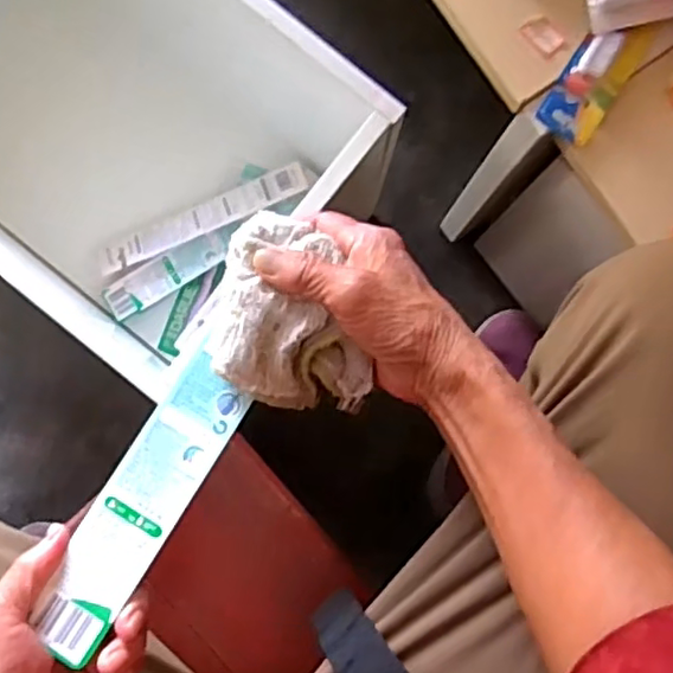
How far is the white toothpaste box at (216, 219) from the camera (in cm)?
78.2
